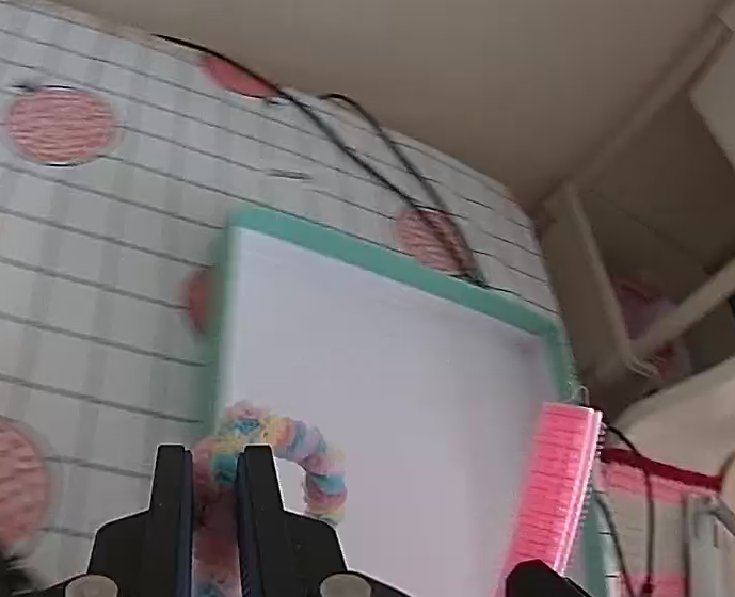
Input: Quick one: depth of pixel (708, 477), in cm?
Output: Roughly 50.8 cm.
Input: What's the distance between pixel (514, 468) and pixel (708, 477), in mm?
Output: Roughly 267 mm.
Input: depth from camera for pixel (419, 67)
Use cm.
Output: Roughly 54.5 cm.
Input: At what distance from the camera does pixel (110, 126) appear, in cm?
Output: Roughly 34.4 cm.
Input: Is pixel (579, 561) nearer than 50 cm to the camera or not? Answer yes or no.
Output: Yes.
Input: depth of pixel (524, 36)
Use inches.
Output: Roughly 20.9 in.
